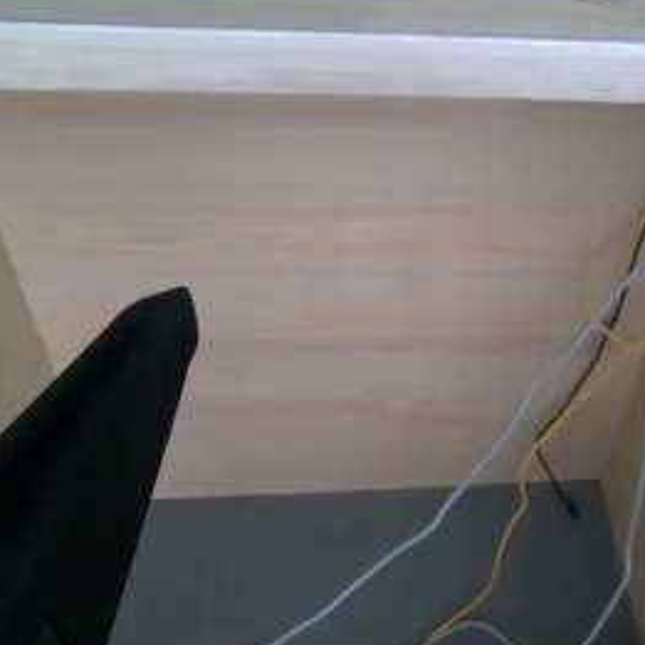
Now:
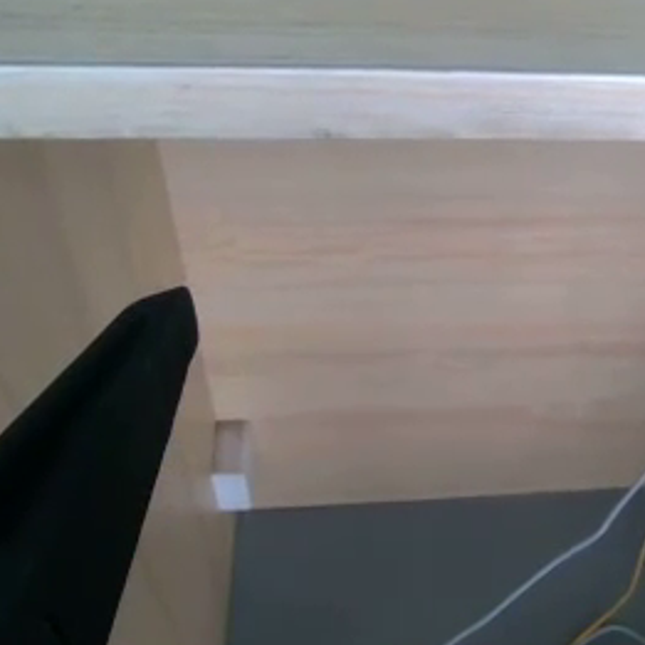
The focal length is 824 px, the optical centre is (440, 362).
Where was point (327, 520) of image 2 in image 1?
[197, 507]
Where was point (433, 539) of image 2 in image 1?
[300, 529]
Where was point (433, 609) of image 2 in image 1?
[291, 597]
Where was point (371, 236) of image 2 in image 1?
[187, 222]
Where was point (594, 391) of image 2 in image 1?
[450, 384]
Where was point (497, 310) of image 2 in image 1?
[332, 299]
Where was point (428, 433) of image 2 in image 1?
[287, 423]
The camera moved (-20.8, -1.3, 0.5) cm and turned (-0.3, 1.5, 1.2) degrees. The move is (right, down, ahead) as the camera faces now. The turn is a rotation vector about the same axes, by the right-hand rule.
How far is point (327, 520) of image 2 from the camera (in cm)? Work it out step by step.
Match in image 1: (197, 507)
Lens distortion: small
With the camera's turn undone = (197, 507) rotated by (0.3, -1.5, -1.2) degrees = (177, 509)
Shift in x = 177 − 327 = -150 px
Pixels from centre = 177 − 440 = -263 px
Depth = (focal length × move right − pixels from centre × move ahead) ÷ shift = (824 × (-20.8) − (-263) × 0.5) ÷ (-150) = (-17139.2 − (-131.5)) ÷ (-150) = -17007.7 ÷ (-150) = 113.4 cm
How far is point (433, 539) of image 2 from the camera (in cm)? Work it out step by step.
Match in image 1: (300, 529)
Lens distortion: small
With the camera's turn undone = (300, 529) rotated by (0.3, -1.5, -1.2) degrees = (281, 528)
Shift in x = 281 − 433 = -152 px
Pixels from centre = 281 − 440 = -159 px
Depth = (focal length × move right − pixels from centre × move ahead) ÷ shift = (824 × (-20.8) − (-159) × 0.5) ÷ (-152) = (-17139.2 − (-79.5)) ÷ (-152) = -17059.7 ÷ (-152) = 112.2 cm
